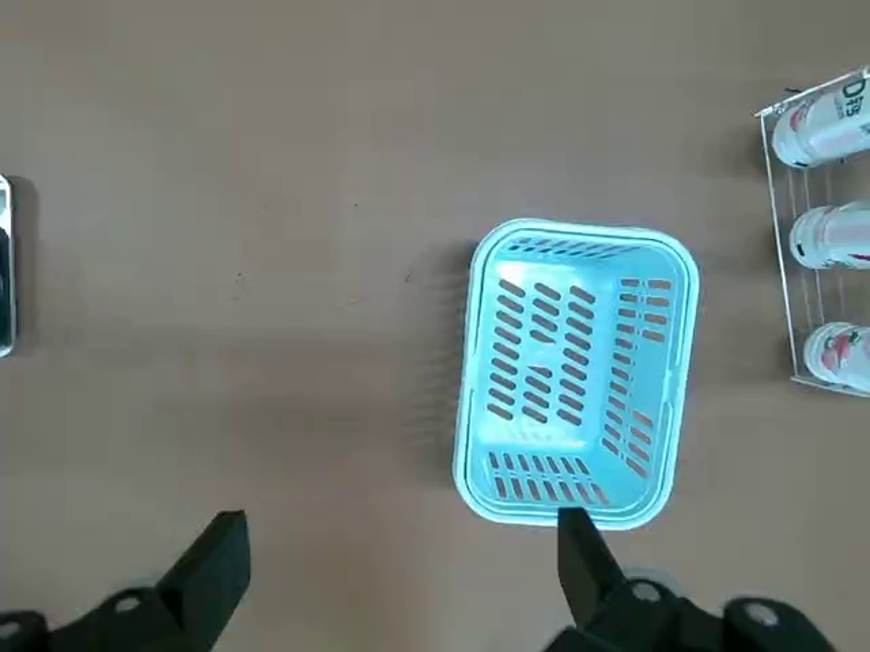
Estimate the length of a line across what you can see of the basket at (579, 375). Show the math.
True size: about 19.8 cm
Opposite edges: (463, 366), (686, 386)
Size in pixels = sqrt((686 - 463)^2 + (386 - 366)^2) = 224 px
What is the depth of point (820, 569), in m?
0.640
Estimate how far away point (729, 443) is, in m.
0.625
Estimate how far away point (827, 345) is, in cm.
55.2
